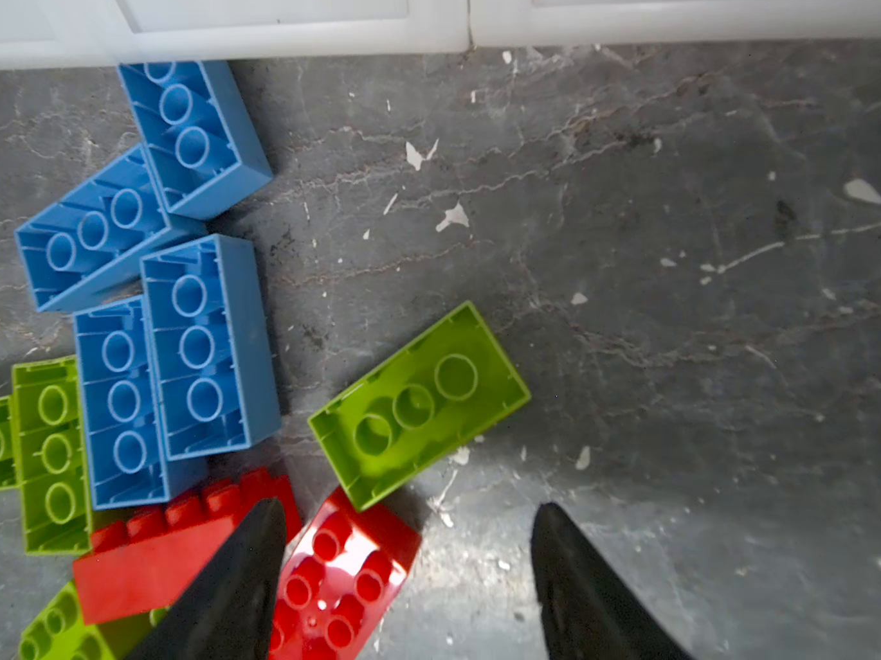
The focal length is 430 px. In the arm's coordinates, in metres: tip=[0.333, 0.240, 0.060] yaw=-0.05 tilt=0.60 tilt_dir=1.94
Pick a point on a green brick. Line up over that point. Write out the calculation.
Green brick: pixel (445, 388)
Spot straight below the gripper: (435, 464)
Gap right in the picture ≈ 0.003 m
Gap up in the picture ≈ 0.020 m
Picture right, in the arm's axes = (cos(yaw), sin(yaw)) = (cos(-0.05), sin(-0.05)) = (0.999, -0.050)
Picture up, in the arm's axes = (-sin(yaw), cos(yaw)) = (0.050, 0.999)
Move = gap right × picture right + gap up × picture up = 0.003 × (0.999, -0.050) + 0.020 × (0.050, 0.999) = (0.004, 0.020) m
Target = tip + move = (0.333, 0.240) + (0.004, 0.020) = (0.337, 0.260) m
Distance to move = √(0.004² + 0.020²) = 0.02040 m
Lined up already (within 0.02 m)? 0.02040 ≥ 0.02, so no
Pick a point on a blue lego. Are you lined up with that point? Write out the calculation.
Blue lego: pixel (214, 382)
Spot straight below the gripper: (435, 464)
Gap right in the picture ≈ -0.070 m
Gap up in the picture ≈ 0.021 m
Picture right, in the arm's axes = (cos(yaw), sin(yaw)) = (cos(-0.05), sin(-0.05)) = (0.999, -0.050)
Picture up, in the arm's axes = (-sin(yaw), cos(yaw)) = (0.050, 0.999)
Move = gap right × picture right + gap up × picture up = -0.070 × (0.999, -0.050) + 0.021 × (0.050, 0.999) = (-0.069, 0.024) m
Target = tip + move = (0.333, 0.240) + (-0.069, 0.024) = (0.264, 0.264) m
Distance to move = √((-0.069)² + 0.024²) = 0.073 m
Lined up (within 0.02 m)? 0.073 ≥ 0.02, so no
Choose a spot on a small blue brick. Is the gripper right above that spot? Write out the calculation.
Small blue brick: pixel (85, 240)
Spot straight below the gripper: (435, 464)
Gap right in the picture ≈ -0.125 m
Gap up in the picture ≈ 0.066 m
Picture right, in the arm's axes = (cos(yaw), sin(yaw)) = (cos(-0.05), sin(-0.05)) = (0.999, -0.050)
Picture up, in the arm's axes = (-sin(yaw), cos(yaw)) = (0.050, 0.999)
Move = gap right × picture right + gap up × picture up = -0.125 × (0.999, -0.050) + 0.066 × (0.050, 0.999) = (-0.122, 0.072) m
Target = tip + move = (0.333, 0.240) + (-0.122, 0.072) = (0.211, 0.312) m
Distance to move = √((-0.122)² + 0.072²) = 0.142 m
Lined up (within 0.02 m)? 0.142 ≥ 0.02, so no
